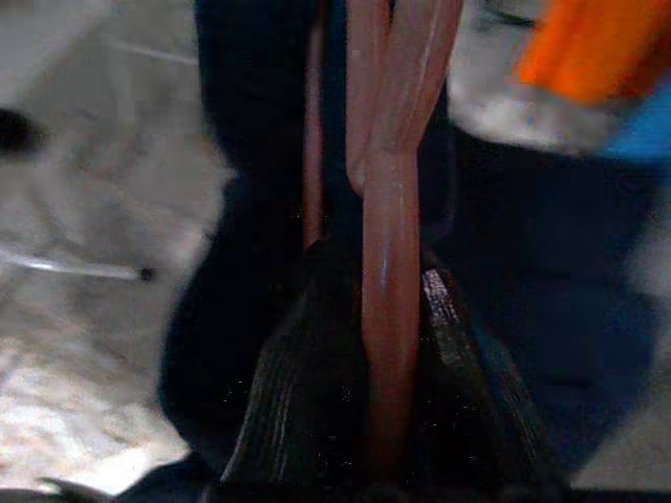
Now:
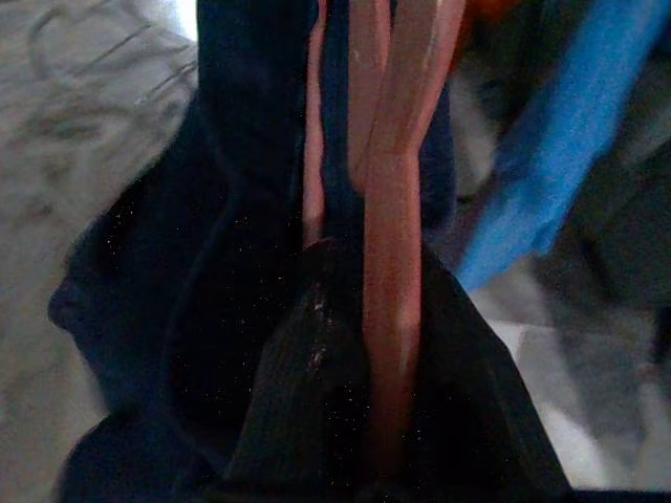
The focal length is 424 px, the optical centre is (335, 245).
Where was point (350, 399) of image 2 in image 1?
on the gripper
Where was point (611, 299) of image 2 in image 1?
out of view
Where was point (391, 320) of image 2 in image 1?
moved
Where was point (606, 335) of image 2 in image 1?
out of view
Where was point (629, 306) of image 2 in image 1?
out of view
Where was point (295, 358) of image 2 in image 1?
on the gripper
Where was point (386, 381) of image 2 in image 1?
on the gripper
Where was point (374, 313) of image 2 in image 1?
on the gripper
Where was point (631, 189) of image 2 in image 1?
out of view
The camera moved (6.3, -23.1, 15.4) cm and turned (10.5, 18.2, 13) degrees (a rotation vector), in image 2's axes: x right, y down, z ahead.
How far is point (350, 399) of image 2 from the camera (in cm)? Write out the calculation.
Same point in image 1: it moves with the camera, so can't triangulate
Depth by eye ≈ 5.8 cm
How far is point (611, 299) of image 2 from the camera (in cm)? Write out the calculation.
Same point in image 1: out of view, so can't triangulate
Depth by eye ≈ 89.2 cm
